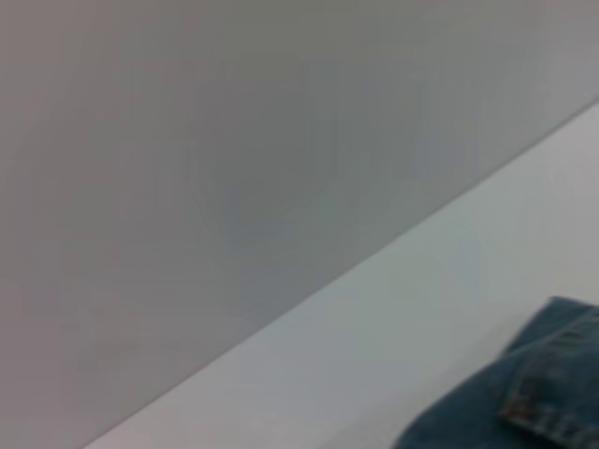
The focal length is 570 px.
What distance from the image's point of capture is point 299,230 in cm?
34.9

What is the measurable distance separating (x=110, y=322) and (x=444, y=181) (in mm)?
261

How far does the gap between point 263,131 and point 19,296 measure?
0.14m

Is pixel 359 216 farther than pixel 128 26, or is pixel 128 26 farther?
pixel 359 216

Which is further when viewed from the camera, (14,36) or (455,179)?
(455,179)

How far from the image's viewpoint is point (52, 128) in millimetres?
232

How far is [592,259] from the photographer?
35.9cm

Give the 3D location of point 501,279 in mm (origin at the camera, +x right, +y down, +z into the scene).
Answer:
(131, 33, 361)

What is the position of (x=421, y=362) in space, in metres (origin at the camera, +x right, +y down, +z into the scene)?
(0.071, 0.076, 0.319)

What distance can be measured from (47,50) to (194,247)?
0.396 ft

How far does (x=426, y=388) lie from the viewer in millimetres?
304

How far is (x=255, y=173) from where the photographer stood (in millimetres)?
308

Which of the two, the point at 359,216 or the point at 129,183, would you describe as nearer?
the point at 129,183

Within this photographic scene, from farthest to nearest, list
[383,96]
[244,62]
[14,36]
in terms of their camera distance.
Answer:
[383,96] > [244,62] > [14,36]

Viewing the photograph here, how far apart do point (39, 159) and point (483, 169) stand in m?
0.34

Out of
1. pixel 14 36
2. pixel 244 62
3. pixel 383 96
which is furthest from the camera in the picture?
pixel 383 96

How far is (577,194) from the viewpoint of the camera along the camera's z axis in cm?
41.6

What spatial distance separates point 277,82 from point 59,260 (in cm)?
13.6

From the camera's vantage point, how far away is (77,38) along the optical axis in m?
0.22

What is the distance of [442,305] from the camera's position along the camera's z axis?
13.93 inches

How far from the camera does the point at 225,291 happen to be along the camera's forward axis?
329 mm

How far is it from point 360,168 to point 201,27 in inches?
5.69

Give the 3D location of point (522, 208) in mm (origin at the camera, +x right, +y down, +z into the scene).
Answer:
(166, -14, 416)
